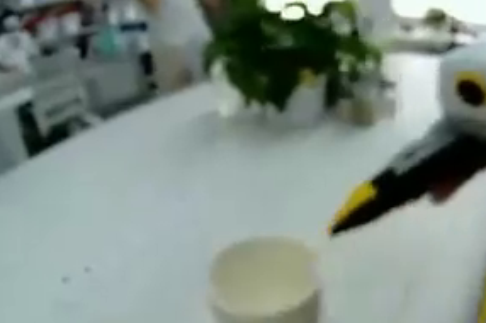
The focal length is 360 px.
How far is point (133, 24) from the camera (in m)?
5.024
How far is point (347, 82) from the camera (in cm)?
75.5
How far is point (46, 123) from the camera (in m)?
2.269
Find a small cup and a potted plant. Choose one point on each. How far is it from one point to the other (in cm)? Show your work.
Small cup: pixel (264, 281), depth ~ 22.4 cm
Potted plant: pixel (294, 60), depth ~ 67.8 cm
Gap in the image plane ~ 31.5 cm
Depth gap = 67.8 - 22.4 = 45.4 cm
Straight-line distance = sqrt(gap in the image plane**2 + depth gap**2) = sqrt(31.5**2 + 45.4**2) = 55.3 cm
